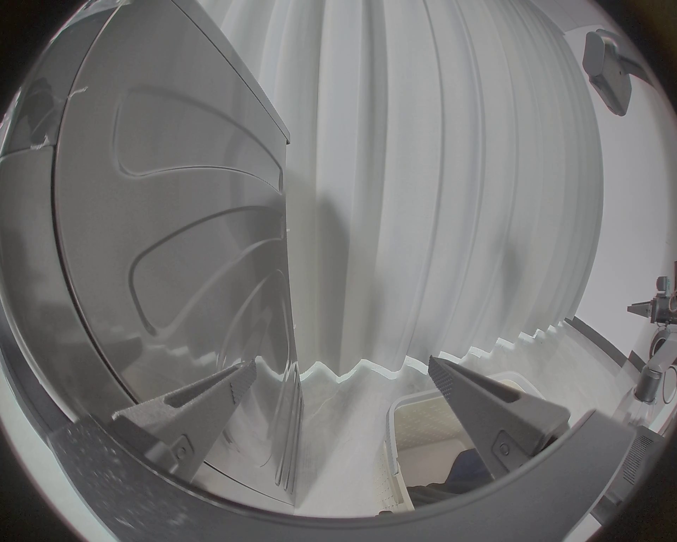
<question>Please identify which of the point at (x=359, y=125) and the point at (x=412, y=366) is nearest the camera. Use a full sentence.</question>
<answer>Comparing the point at (x=359, y=125) with the point at (x=412, y=366), the nearer to the camera is the point at (x=359, y=125).</answer>
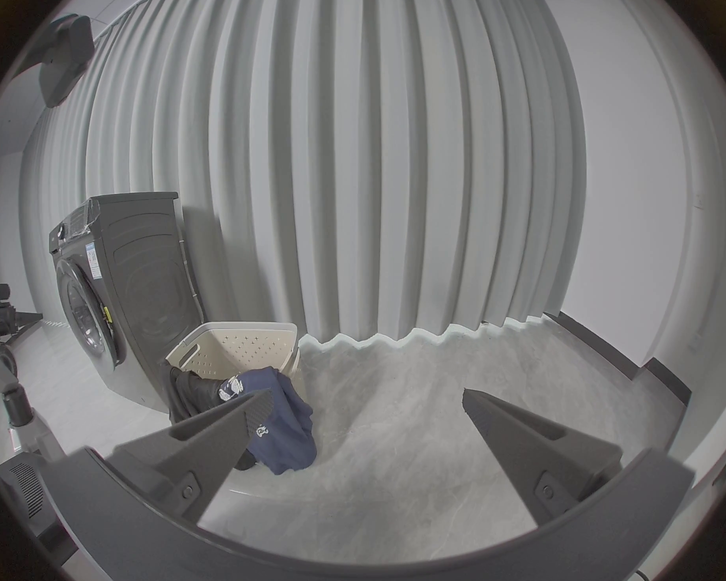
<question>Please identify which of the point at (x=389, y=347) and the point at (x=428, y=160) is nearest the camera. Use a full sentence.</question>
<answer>Comparing the point at (x=389, y=347) with the point at (x=428, y=160), the nearer to the camera is the point at (x=428, y=160).</answer>
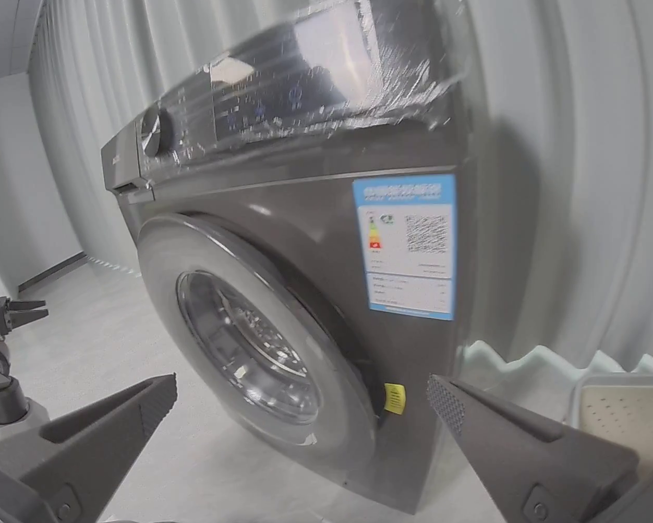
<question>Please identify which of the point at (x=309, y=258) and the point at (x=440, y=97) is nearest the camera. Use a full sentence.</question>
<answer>Comparing the point at (x=309, y=258) with the point at (x=440, y=97), the nearer to the camera is the point at (x=440, y=97).</answer>
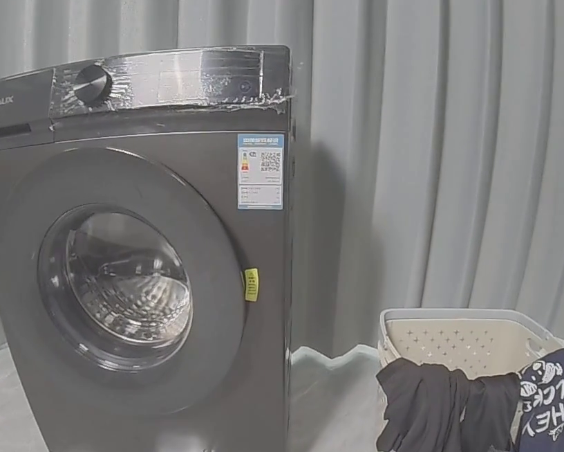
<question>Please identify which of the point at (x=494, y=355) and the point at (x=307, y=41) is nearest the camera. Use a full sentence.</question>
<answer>Comparing the point at (x=494, y=355) with the point at (x=307, y=41), the nearer to the camera is the point at (x=494, y=355).</answer>
